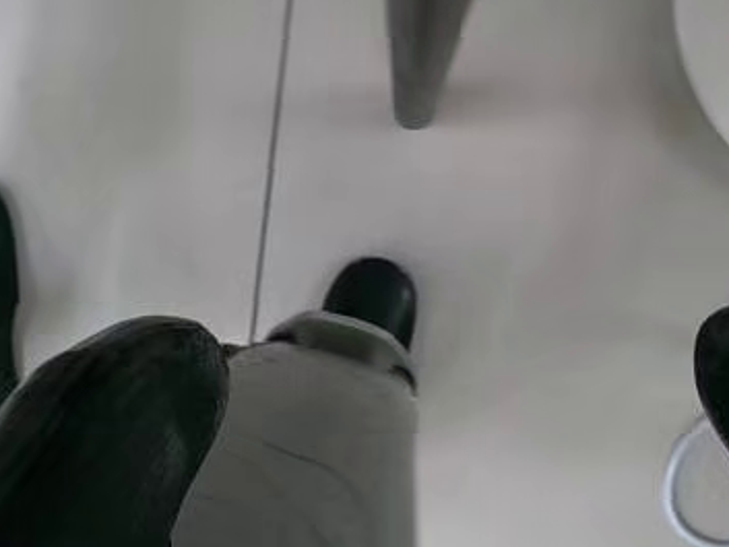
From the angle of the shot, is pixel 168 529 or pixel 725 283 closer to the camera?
pixel 168 529

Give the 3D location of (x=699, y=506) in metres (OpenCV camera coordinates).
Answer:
(0.248, 0.173, 0.613)

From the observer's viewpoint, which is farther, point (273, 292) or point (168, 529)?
point (273, 292)

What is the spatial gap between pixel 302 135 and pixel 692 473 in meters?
0.376

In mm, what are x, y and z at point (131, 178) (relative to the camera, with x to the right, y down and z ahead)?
(-166, -68, 599)

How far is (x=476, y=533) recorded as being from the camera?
2.006 ft

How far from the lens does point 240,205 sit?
596mm

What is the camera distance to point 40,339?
60.5 cm

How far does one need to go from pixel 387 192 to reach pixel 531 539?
0.275 metres

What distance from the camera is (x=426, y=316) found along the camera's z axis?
598 mm

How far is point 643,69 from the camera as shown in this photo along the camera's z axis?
0.575 meters

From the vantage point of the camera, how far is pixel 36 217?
0.602 metres

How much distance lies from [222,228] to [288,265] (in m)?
0.054

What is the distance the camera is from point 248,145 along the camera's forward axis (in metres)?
0.595

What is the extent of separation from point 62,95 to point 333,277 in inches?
9.17

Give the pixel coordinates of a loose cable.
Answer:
(705, 496)

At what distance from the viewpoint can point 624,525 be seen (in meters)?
0.609
